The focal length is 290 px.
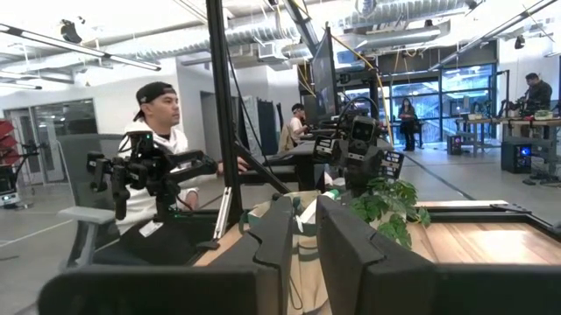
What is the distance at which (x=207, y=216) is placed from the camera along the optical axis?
88.0 centimetres

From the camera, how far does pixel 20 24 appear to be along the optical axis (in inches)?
142.78

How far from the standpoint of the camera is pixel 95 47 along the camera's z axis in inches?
175.55

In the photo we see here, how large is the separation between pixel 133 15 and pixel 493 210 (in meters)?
4.54

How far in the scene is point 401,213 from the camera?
1.927 feet

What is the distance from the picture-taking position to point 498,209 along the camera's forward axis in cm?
71.2

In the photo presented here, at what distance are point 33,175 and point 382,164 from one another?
6.78 metres

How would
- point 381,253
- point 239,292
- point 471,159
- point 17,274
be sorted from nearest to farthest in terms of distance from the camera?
1. point 239,292
2. point 381,253
3. point 17,274
4. point 471,159

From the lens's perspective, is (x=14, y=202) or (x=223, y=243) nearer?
(x=223, y=243)

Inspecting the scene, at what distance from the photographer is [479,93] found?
5.32 metres

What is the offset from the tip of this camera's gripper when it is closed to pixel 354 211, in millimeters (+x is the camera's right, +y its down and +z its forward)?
(143, 87, 467)

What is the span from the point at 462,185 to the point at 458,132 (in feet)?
6.97

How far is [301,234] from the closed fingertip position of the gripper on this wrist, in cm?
28.5

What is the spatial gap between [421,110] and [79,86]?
655.8 centimetres

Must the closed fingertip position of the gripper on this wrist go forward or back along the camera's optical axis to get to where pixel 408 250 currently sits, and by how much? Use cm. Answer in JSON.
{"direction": "back", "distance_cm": 4.2}

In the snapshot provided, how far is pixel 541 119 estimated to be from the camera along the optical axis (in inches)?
148.77

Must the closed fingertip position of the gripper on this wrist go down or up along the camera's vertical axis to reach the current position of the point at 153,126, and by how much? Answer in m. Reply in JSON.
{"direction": "up", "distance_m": 0.163}

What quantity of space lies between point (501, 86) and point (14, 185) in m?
8.70

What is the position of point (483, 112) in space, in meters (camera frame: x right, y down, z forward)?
(3.881, -0.889, 5.344)

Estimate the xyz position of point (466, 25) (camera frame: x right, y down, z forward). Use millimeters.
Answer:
(3008, -2135, 4504)

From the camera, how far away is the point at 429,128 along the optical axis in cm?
561.6

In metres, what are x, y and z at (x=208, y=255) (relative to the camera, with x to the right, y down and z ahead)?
(-0.157, 0.214, 0.636)

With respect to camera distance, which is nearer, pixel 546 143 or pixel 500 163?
pixel 546 143

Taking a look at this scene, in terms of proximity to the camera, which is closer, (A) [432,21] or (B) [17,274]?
(B) [17,274]

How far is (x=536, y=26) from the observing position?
4.57 meters

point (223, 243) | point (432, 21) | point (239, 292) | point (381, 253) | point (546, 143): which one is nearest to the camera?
point (239, 292)

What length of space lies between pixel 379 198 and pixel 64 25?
4.75 meters
